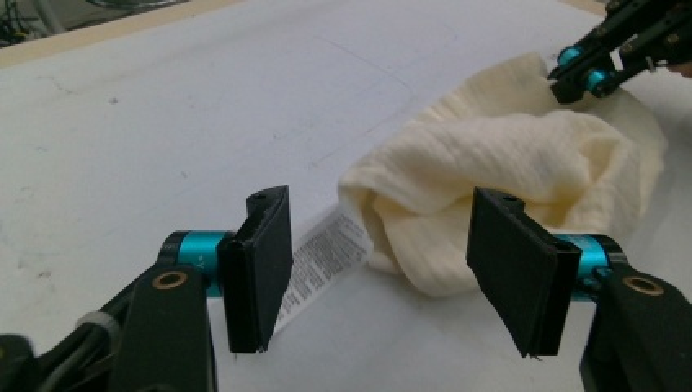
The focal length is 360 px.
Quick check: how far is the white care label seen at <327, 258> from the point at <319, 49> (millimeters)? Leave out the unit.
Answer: 223
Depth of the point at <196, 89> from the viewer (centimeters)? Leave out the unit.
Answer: 28
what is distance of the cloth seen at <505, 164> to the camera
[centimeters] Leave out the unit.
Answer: 18
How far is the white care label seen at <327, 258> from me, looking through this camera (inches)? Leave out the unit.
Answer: 8
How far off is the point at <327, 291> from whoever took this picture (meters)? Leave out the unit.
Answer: 0.18
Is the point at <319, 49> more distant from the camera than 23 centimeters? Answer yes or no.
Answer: yes
